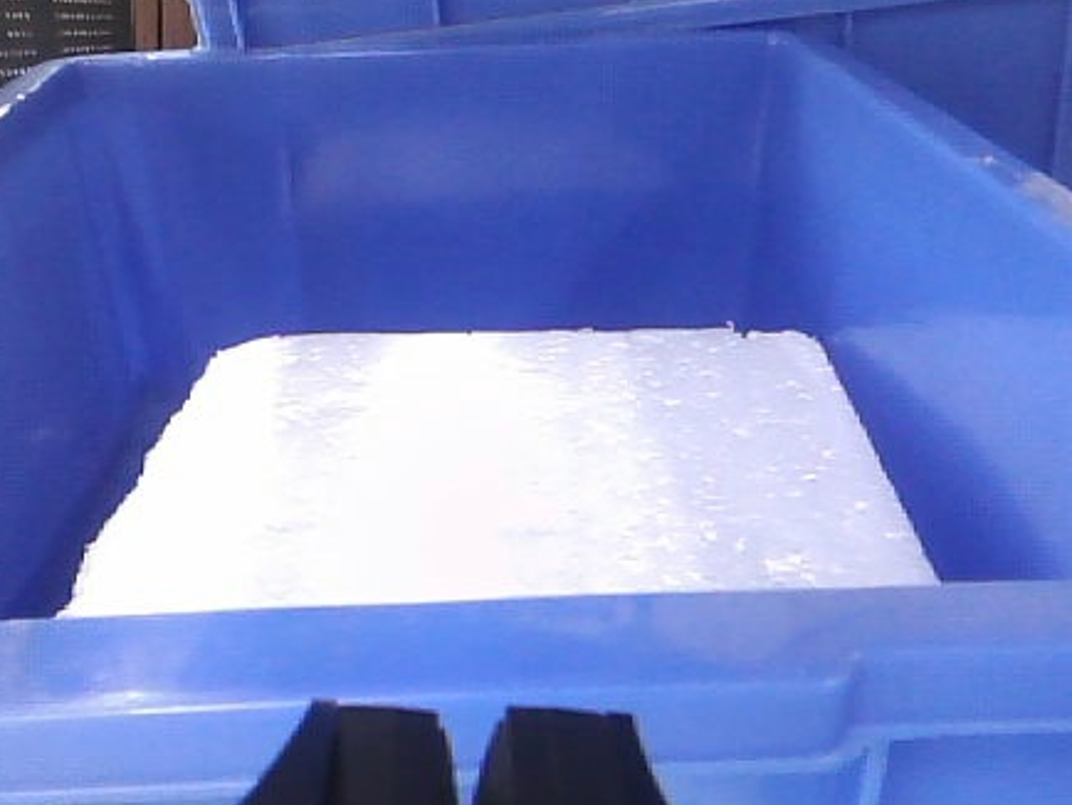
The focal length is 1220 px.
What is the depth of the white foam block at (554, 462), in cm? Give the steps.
Real span ≈ 23.8 cm
Opposite edges: (141, 478), (872, 450)
Span in the image = √((872 − 141)² + (478 − 450)²) = 732 px
Distance = focal length × real span ÷ span in the image = 1220 × 23.8 ÷ 732 = 39.7 cm
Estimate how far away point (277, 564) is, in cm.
35.5
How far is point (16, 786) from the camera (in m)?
0.169
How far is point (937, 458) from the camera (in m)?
0.377
